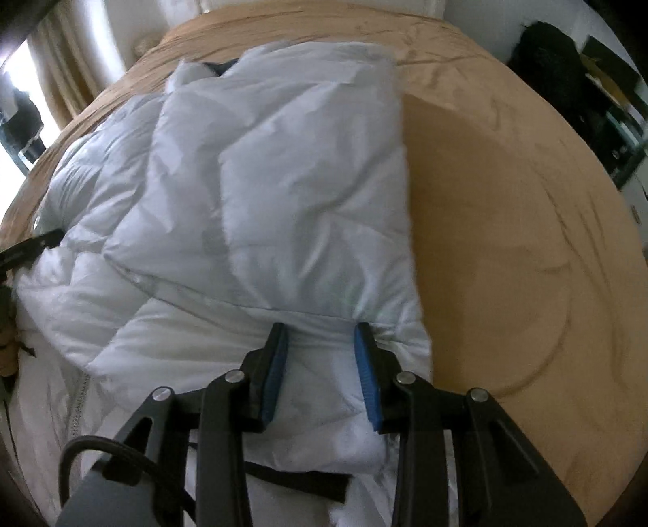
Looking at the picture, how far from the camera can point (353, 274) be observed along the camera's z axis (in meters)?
0.107

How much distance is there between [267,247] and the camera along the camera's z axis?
0.111 metres

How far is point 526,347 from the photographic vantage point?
12.7 centimetres

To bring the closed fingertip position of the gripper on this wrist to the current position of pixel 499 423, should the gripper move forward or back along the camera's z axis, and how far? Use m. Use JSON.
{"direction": "back", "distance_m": 0.081}

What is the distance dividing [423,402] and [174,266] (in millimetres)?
128

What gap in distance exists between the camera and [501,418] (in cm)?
4.9

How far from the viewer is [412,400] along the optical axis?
0.201ft

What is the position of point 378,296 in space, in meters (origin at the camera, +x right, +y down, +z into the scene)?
(0.026, 0.013, 0.107)

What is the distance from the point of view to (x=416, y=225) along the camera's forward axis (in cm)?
17.7

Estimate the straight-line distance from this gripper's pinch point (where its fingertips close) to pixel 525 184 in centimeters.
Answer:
24.5

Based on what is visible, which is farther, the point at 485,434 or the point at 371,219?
the point at 371,219

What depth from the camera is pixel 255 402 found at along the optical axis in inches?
2.53

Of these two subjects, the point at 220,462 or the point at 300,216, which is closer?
the point at 220,462

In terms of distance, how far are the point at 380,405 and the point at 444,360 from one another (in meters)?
0.096

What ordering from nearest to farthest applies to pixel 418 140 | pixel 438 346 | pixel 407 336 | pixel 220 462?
pixel 220 462 < pixel 407 336 < pixel 438 346 < pixel 418 140

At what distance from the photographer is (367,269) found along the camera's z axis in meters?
0.107

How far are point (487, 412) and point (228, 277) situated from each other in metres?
0.121

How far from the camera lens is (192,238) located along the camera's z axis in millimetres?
116

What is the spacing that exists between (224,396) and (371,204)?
97mm

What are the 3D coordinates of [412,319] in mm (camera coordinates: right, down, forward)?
(42, 23, 104)

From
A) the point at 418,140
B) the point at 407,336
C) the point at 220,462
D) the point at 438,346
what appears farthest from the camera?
the point at 418,140

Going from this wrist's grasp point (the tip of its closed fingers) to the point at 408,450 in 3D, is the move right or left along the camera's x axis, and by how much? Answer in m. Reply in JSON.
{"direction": "right", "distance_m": 0.021}

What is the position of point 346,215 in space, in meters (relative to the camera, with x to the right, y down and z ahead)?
(0.012, -0.023, 0.110)

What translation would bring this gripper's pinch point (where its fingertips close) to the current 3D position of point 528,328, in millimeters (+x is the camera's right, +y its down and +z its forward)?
(155, 10, 3)

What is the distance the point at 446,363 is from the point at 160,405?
154 millimetres

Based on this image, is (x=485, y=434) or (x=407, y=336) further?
(x=407, y=336)
